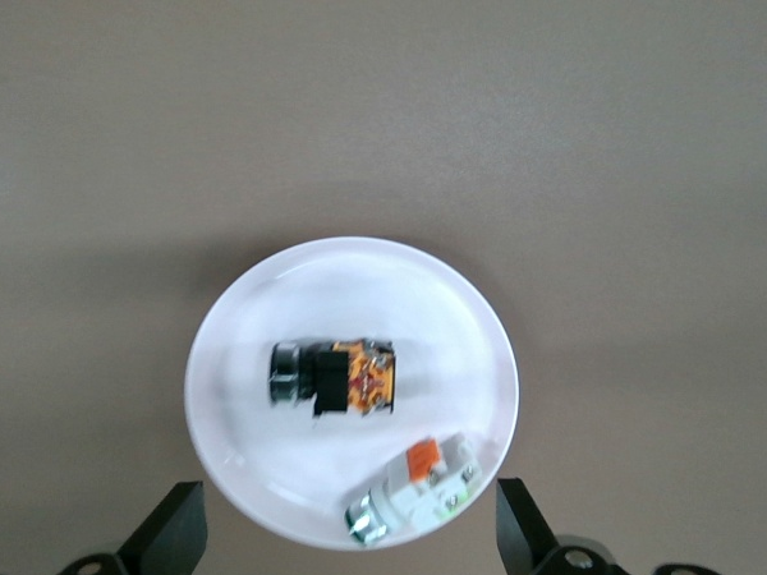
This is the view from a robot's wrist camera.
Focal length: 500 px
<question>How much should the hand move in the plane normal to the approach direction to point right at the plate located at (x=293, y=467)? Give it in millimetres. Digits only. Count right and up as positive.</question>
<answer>-42, -51</answer>
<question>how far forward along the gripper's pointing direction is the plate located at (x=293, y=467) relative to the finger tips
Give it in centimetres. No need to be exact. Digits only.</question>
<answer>13</answer>
